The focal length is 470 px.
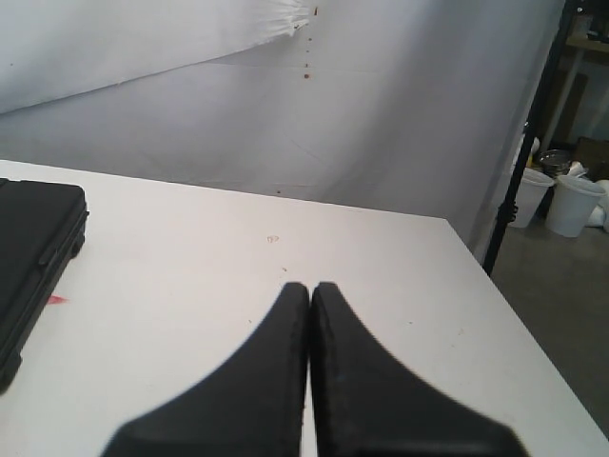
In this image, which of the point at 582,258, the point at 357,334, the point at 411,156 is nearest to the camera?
the point at 357,334

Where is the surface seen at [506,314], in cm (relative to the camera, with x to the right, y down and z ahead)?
(22.9, 11.8, 53.4)

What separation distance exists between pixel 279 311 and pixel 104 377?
314 mm

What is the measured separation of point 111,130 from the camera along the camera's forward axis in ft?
3.084

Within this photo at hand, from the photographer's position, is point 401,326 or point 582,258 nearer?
point 401,326

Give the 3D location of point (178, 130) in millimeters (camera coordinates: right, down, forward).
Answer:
(-254, -160, 951)

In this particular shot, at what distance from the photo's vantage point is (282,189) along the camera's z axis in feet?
3.361

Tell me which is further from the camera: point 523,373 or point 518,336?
point 518,336

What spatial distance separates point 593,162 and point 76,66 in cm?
364.4

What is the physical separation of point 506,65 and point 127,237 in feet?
2.622

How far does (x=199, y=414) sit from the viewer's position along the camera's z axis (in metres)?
0.059

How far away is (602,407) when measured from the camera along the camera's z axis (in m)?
1.469

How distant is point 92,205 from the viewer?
1.946 ft

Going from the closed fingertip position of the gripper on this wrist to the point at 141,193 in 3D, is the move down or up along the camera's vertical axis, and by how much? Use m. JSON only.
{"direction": "up", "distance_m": 0.056}

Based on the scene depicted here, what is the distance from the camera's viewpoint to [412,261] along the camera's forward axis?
611mm

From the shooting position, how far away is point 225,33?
0.878 meters

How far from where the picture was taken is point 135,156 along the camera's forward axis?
96.7 centimetres

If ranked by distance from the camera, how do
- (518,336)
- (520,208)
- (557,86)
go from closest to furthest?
(518,336) → (520,208) → (557,86)

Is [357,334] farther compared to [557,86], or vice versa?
[557,86]

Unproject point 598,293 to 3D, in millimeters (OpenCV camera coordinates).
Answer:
(1334, 380, 2147)

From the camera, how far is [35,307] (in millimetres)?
382

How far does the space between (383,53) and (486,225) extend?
47.3 centimetres

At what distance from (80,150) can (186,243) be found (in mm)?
532

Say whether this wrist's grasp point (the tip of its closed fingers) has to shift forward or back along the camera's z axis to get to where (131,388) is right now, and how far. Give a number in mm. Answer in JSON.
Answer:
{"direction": "forward", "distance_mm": 231}

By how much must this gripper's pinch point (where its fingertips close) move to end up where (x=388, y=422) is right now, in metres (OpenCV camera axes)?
(0.009, -0.008, -0.063)

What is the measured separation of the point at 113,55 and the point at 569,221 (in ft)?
8.678

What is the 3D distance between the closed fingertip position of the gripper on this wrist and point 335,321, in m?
0.029
